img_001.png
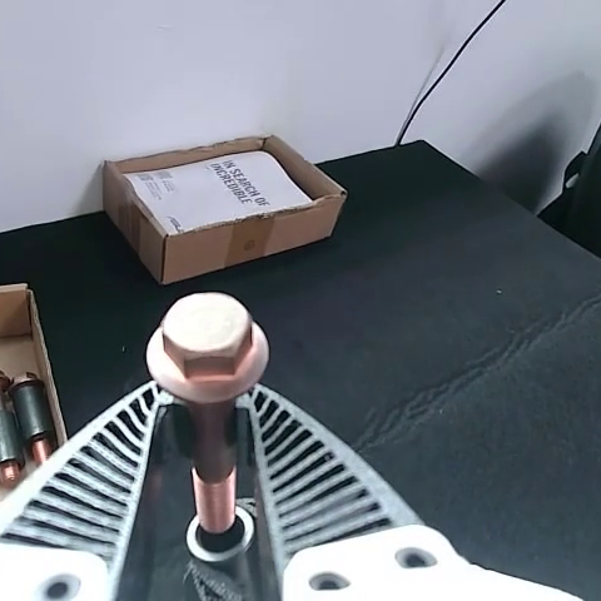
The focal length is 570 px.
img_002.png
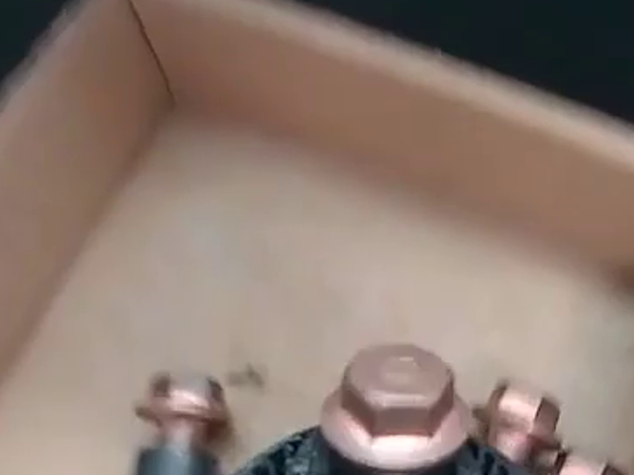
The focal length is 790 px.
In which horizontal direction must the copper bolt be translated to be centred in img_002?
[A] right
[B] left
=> A
